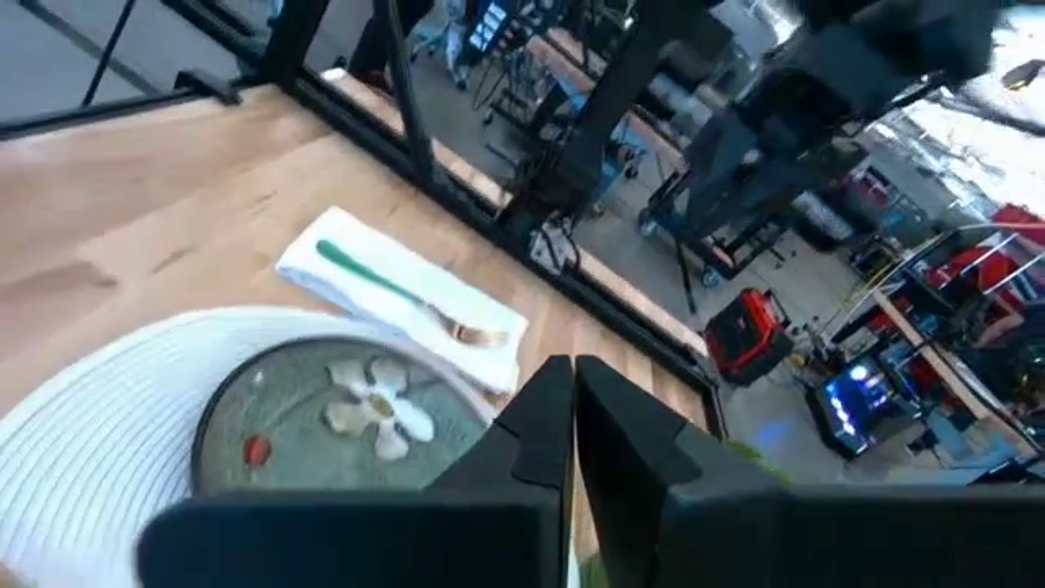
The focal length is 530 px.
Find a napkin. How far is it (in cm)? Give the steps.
Location: (487, 365)
Endpoints: (299, 236), (516, 355)
Size in pixels = √((516 - 299)² + (355 - 236)²) = 247 px
Physical size ≈ 24.0 cm
Distance = focal length · physical size / size in pixels = 530 · 24.0 / 247 = 51.5 cm
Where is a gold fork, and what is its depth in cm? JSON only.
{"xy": [469, 335], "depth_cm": 52.9}
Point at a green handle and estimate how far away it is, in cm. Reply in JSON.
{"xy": [335, 255], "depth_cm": 49.4}
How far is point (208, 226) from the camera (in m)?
0.43
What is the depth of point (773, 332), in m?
2.85
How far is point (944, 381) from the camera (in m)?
3.00
